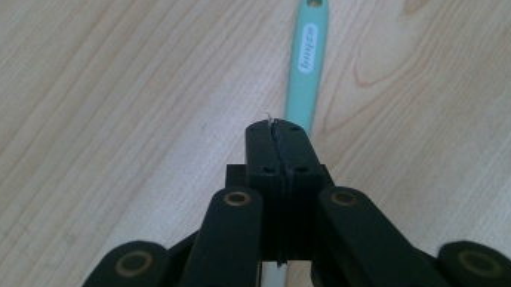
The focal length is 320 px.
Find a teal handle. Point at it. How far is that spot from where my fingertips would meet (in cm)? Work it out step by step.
Where the fingertips would meet: at (265, 150), depth ~ 11.4 cm
Teal handle: at (311, 25), depth ~ 15.2 cm
Forward = object depth - fingertip depth = 15.2 - 11.4 = 3.8 cm
Right of the fingertips ~ 2.5 cm
Down from the fingertips ~ -5.6 cm
Distance = sqrt(forward**2 + right**2 + down**2) = sqrt(3.8**2 + 2.5**2 + (-5.6)**2) = 7.2 cm
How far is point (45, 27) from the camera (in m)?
0.176
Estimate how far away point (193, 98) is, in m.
0.160
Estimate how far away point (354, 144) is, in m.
0.148
